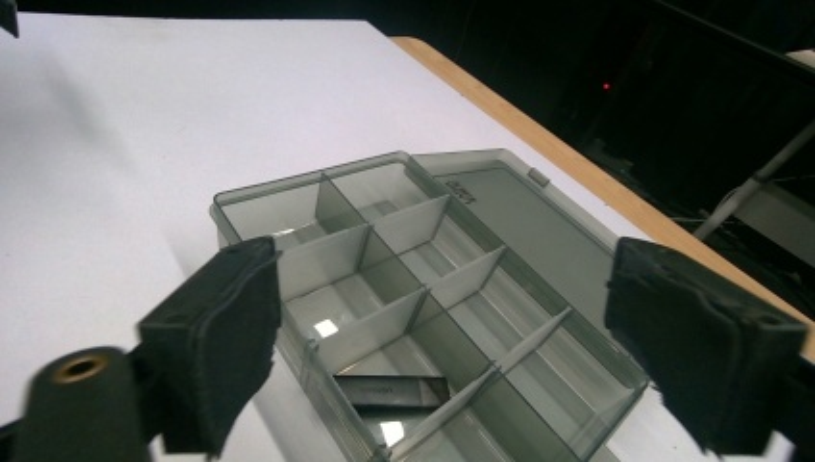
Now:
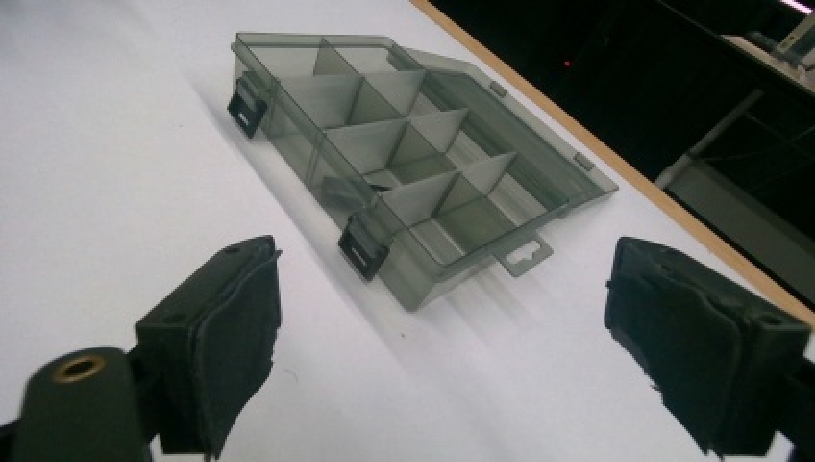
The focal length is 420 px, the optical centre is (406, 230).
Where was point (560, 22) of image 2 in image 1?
[595, 48]
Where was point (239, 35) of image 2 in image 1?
[217, 196]
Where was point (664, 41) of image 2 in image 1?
[713, 58]
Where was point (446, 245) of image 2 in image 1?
[485, 450]
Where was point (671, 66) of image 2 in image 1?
[725, 83]
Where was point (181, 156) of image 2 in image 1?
hidden
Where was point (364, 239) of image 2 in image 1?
out of view
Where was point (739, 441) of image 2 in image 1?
on the gripper
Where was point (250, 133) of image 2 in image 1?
hidden
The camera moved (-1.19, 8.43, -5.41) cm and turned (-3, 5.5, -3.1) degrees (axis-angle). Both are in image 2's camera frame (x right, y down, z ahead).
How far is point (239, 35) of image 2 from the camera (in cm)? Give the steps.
Match in image 1: (217, 196)
Lens distortion: small
With the camera's turn undone = (217, 196) rotated by (3, -5.5, 3.1) degrees = (168, 160)
Shift in y = 160 - 35 = 125 px
Pixels from centre = 160 - 230 = -70 px
Depth = (focal length × move down - pixels from centre × move ahead) / shift = (420 × 8.43 - (-70) × (-5.41)) / 125 = (3540.6 - 378.7) / 125 = 3161.9 / 125 = 25.3 cm
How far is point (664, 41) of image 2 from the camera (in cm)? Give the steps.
Match in image 1: (713, 58)
Lens distortion: small
With the camera's turn undone = (713, 58) rotated by (3, -5.5, 3.1) degrees = (669, 59)
Shift in y = 59 - 41 = 18 px
Pixels from centre = 59 - 230 = -171 px
Depth = (focal length × move down - pixels from centre × move ahead) / shift = (420 × 8.43 - (-171) × (-5.41)) / 18 = (3540.6 - 925.11) / 18 = 2615.49 / 18 = 145.3 cm
